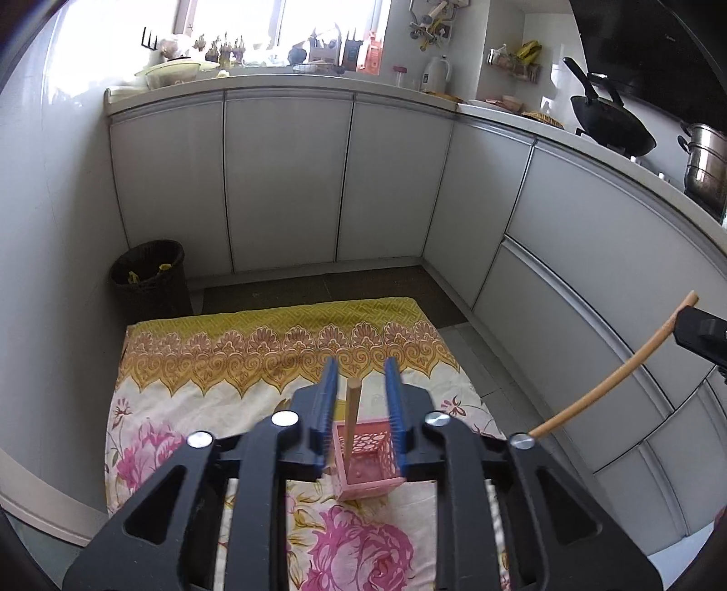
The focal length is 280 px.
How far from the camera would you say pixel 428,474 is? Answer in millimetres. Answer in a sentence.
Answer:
Pixel 428,474 is at a depth of 65 mm.
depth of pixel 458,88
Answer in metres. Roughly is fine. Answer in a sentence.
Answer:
Looking through the camera, pixel 458,88 is about 1.10 m away.
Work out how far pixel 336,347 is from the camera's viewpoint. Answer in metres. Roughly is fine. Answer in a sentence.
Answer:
Measured from the camera, pixel 336,347 is 0.48 m away.
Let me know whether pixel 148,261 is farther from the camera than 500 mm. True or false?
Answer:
true
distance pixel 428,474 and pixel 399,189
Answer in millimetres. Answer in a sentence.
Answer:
The actual distance between pixel 428,474 and pixel 399,189 is close to 1048 mm.
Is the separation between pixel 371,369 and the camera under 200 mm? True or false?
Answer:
false
